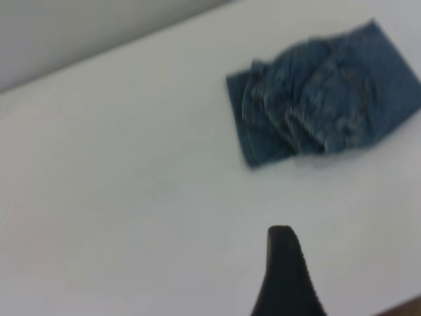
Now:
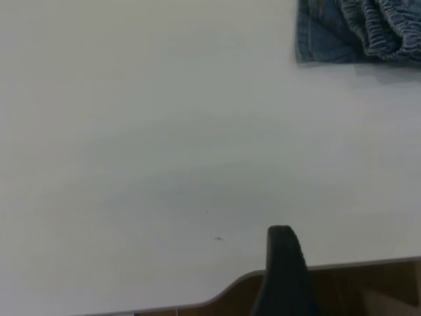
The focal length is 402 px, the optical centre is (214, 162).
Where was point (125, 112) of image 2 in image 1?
[106, 273]
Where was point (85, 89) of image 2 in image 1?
[64, 262]
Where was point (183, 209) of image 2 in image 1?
out of view
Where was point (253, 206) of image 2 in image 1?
out of view
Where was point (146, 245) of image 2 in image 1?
out of view
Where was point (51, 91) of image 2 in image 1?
[35, 273]
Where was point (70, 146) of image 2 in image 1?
out of view
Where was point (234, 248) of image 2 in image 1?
out of view
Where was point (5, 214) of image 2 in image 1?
out of view
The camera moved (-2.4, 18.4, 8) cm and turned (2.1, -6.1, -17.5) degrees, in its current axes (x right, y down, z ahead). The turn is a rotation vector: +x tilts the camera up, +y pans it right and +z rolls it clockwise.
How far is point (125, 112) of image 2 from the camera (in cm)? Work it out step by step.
Same point in image 1: (106, 273)
Lens distortion: small
Without the rotation = (106, 273) rotated by (-2.1, 6.1, 17.5) degrees = (120, 255)
Parallax in y = 255 - 112 = 143 px
Pixels from centre = 255 - 162 = 93 px
Depth = (focal length * move down - pixels from centre * move ahead) / parallax = (402 * 18.4 - 93 * 8) / 143 = (7396.8 - 744) / 143 = 6652.8 / 143 = 46.5 cm
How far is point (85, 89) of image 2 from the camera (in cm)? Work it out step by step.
Same point in image 1: (64, 262)
Lens distortion: small
Without the rotation = (64, 262) rotated by (-2.1, 6.1, 17.5) degrees = (85, 231)
Parallax in y = 231 - 89 = 142 px
Pixels from centre = 231 - 162 = 69 px
Depth = (focal length * move down - pixels from centre * move ahead) / parallax = (402 * 18.4 - 69 * 8) / 142 = (7396.8 - 552) / 142 = 6844.8 / 142 = 48.2 cm
